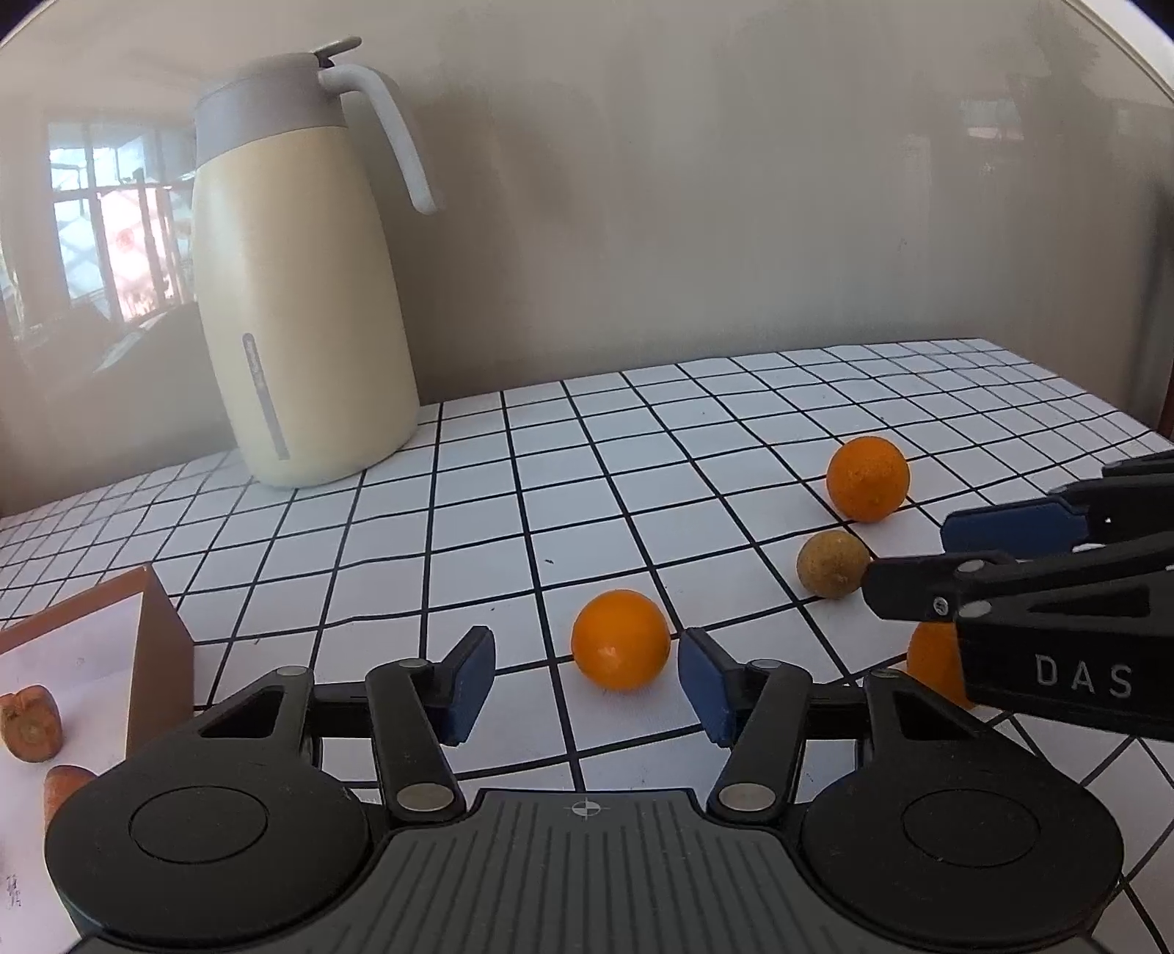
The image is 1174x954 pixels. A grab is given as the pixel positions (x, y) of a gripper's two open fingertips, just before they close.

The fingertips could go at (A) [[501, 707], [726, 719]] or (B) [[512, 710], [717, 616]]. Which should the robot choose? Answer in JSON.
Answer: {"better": "B", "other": "slips"}

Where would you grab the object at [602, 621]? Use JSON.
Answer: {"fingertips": [[542, 668], [696, 655]]}

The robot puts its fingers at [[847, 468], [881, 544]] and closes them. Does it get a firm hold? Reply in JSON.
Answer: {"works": true}

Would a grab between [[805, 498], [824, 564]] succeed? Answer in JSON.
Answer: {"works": false, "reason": "slips"}

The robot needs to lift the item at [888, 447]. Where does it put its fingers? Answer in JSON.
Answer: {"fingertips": [[806, 506], [922, 504]]}

